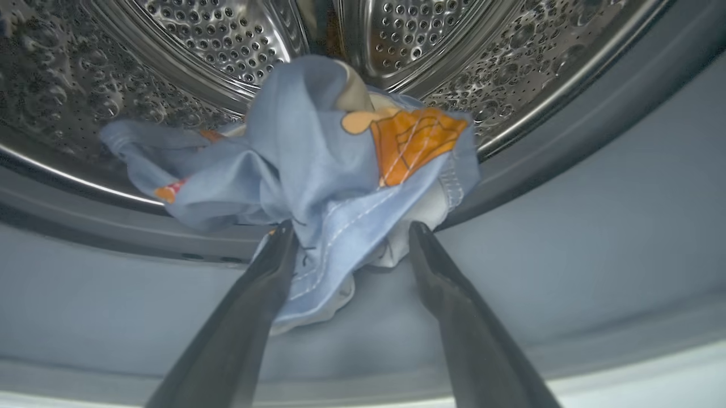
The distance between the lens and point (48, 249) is 0.127m.
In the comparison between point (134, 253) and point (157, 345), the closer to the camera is point (157, 345).
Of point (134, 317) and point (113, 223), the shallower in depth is point (134, 317).
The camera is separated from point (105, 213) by 0.152m.
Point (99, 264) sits 0.133m from the camera.
